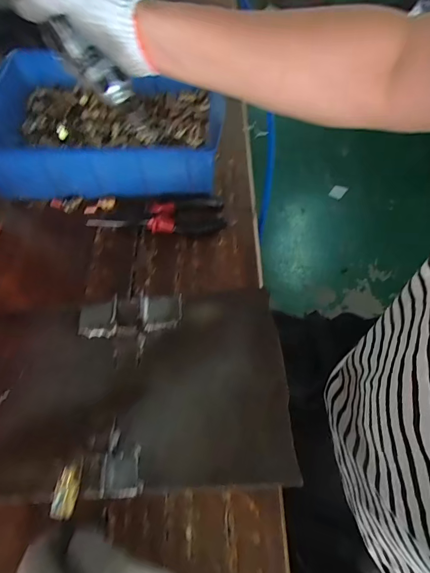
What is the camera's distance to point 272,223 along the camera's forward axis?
1.34 meters

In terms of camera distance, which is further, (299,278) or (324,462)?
(299,278)

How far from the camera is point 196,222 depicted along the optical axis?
440mm

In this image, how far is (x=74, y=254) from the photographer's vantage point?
0.43m

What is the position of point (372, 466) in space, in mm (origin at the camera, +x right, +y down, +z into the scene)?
(139, 159, 325)

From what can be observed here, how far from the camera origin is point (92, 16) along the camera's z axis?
0.34m

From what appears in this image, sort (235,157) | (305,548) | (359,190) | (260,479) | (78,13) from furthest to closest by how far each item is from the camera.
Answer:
(359,190) → (235,157) → (305,548) → (78,13) → (260,479)

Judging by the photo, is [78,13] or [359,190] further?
[359,190]

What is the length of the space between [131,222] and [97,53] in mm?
172

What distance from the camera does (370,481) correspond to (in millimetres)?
326

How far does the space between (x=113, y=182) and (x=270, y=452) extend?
1.113 ft

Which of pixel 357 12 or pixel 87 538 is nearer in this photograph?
pixel 87 538

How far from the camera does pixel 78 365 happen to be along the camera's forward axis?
343mm

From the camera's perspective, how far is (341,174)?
1.40m

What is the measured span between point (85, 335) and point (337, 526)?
13.90 inches

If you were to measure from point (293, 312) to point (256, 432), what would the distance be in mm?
940

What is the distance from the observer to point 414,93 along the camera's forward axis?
0.32m

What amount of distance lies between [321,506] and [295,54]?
481 mm

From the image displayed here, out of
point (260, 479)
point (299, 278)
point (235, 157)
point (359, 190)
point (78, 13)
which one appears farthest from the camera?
point (359, 190)

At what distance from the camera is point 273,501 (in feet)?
0.98

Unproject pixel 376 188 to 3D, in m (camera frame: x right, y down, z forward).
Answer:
(0.621, -0.378, 1.410)

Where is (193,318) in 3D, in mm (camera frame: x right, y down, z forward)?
(-21, 32, 365)

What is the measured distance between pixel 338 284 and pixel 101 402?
1.08m
